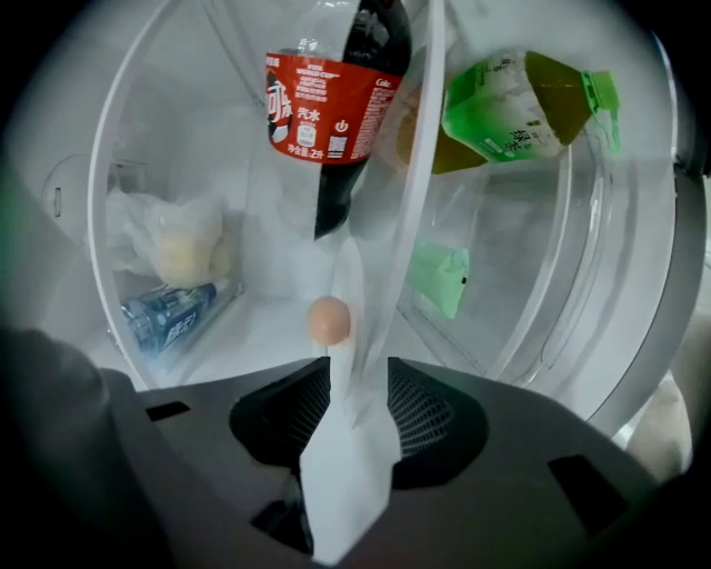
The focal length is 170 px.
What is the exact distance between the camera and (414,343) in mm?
280

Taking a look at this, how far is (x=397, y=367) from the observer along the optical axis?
9.5 centimetres

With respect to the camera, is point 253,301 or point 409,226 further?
point 253,301

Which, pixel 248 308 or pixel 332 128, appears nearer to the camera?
pixel 332 128

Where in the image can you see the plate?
(346,479)

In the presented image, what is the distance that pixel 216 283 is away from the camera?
0.24 metres

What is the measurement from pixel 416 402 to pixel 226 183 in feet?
1.40

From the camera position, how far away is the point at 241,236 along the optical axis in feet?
0.96

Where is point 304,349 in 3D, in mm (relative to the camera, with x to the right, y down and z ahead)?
(-72, 97, 225)

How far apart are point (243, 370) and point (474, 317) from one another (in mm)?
450

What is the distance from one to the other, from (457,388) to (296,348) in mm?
212

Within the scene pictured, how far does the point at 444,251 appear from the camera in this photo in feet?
0.79

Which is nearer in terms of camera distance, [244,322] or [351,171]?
[351,171]

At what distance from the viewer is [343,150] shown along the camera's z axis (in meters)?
0.11

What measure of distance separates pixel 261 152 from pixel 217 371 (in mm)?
367

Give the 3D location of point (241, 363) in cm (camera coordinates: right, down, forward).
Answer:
(-14.1, 10.2, 17.3)

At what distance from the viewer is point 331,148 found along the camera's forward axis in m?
0.11

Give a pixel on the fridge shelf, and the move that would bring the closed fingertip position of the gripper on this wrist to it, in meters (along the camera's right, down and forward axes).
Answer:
(424, 166), offset (0.038, -0.104, -0.044)

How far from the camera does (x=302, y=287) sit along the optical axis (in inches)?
14.02
